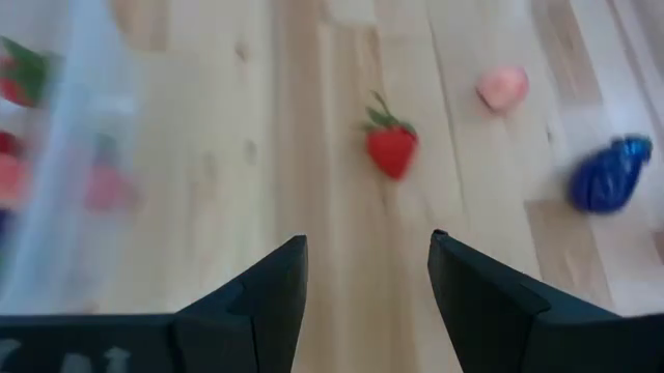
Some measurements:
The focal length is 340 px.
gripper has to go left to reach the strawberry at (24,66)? Yes.
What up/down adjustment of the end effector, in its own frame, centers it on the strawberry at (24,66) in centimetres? up: 5.7
